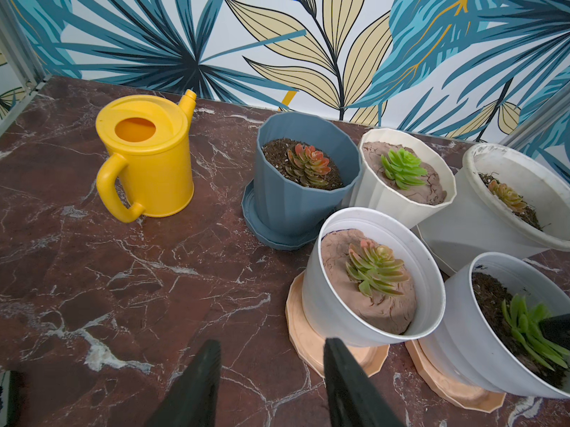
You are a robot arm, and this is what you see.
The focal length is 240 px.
Depth-wise, along the approach, the bright green succulent lies in front of the fingers by 10.4 cm.
The Euclidean distance from the gripper fingertips to the yellow watering can is 24.1 cm.
To be in line with the bright green succulent, the fingertips should slide 25.9 cm to the right.
